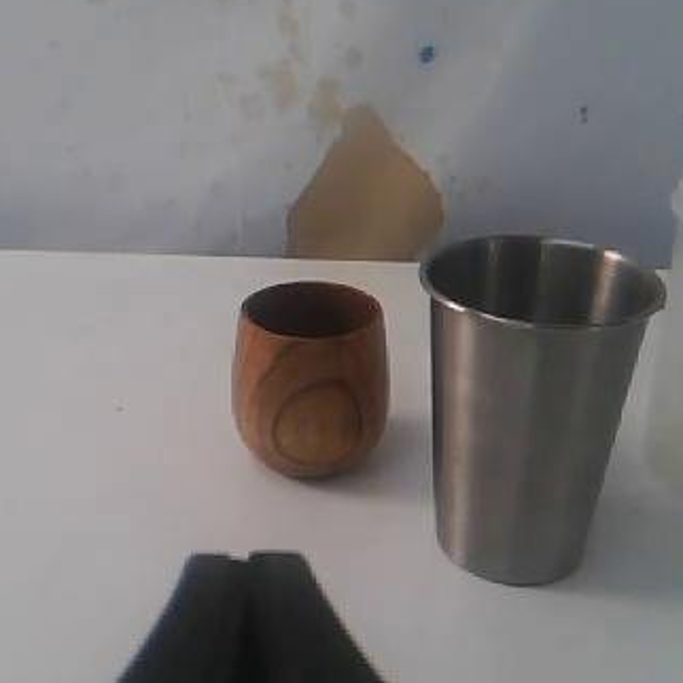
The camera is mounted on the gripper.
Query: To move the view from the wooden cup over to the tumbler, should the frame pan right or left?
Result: right
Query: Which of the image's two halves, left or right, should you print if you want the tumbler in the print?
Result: right
